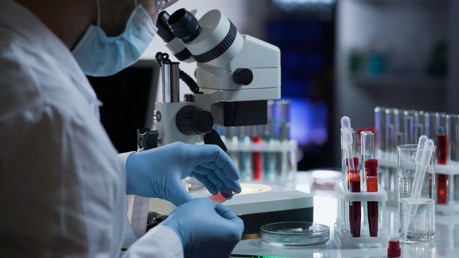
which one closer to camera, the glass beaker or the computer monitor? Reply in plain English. the glass beaker
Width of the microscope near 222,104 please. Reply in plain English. Roughly 9.2 inches.
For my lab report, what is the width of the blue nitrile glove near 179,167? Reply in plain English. My estimate is 3.4 inches.
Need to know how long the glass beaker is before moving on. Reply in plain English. I'd put the glass beaker at 5.5 inches.
